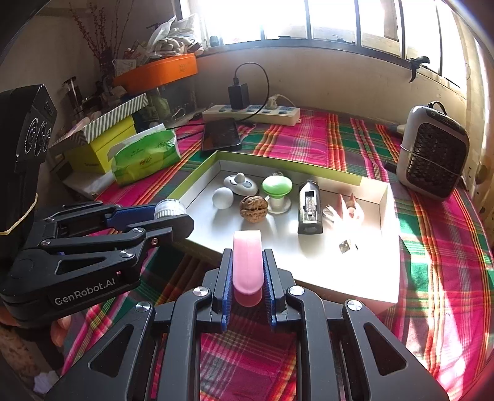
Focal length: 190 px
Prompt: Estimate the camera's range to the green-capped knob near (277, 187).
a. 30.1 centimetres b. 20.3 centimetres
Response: b.

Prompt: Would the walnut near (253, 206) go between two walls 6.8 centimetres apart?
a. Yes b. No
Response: a.

